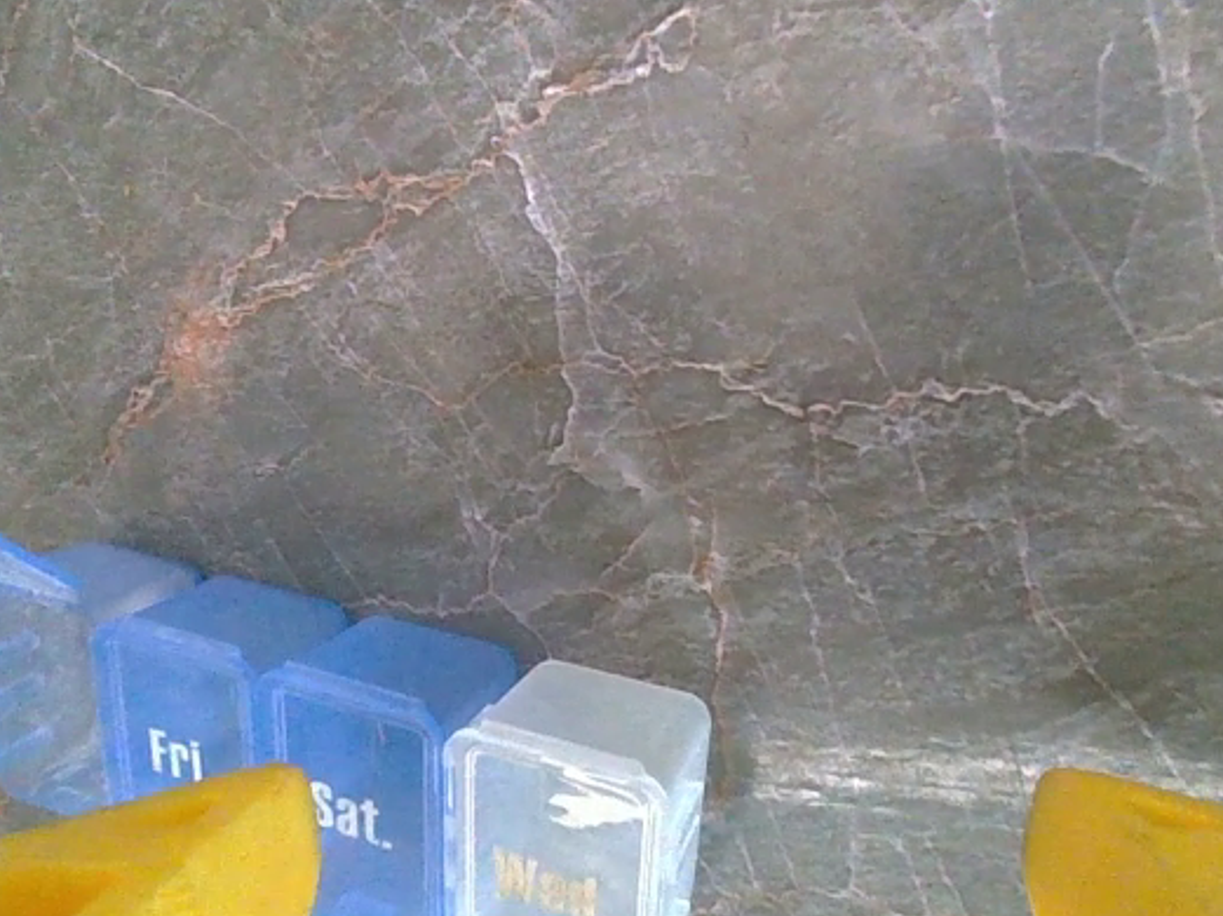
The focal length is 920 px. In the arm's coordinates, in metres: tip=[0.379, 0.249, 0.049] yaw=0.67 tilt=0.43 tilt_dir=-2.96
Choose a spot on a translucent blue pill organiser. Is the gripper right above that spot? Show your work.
Translucent blue pill organiser: pixel (510, 818)
Going straight down, the gripper lands at: (755, 686)
Error right in the picture: about -0.024 m
Error up in the picture: about -0.012 m
Picture right, in the arm's axes = (cos(yaw), sin(yaw)) = (cos(0.67), sin(0.67)) = (0.784, 0.621)
Picture up, in the arm's axes = (-sin(yaw), cos(yaw)) = (-0.621, 0.784)
Move = error right * picture right + error up * picture up = -0.024 * (0.784, 0.621) + (-0.012) * (-0.621, 0.784) = (-0.011, -0.024) m
Goal = tip + move = (0.379, 0.249) + (-0.011, -0.024) = (0.368, 0.225) m
Length of the move = sqrt((-0.011)^2 + (-0.024)^2) = 0.026 m
Lined up (within 0.02 m)? 0.026 >= 0.02, so no
